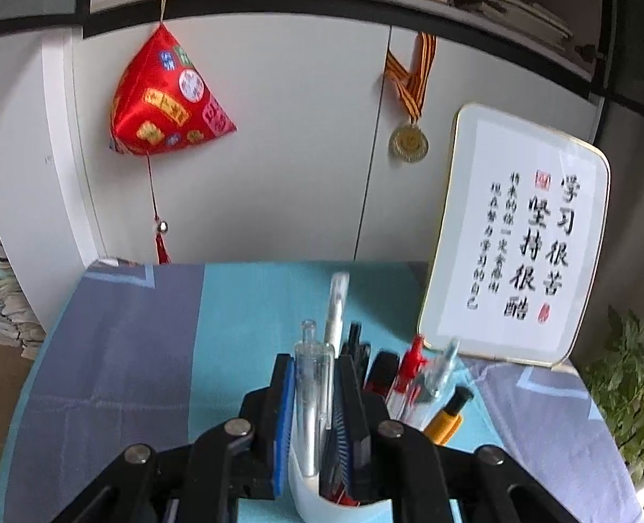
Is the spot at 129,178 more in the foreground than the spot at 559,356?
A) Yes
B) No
B)
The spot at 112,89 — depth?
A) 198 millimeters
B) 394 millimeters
B)
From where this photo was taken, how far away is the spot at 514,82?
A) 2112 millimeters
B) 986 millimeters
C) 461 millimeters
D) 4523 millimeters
C)
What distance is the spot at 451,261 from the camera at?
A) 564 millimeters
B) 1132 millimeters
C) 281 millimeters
C)
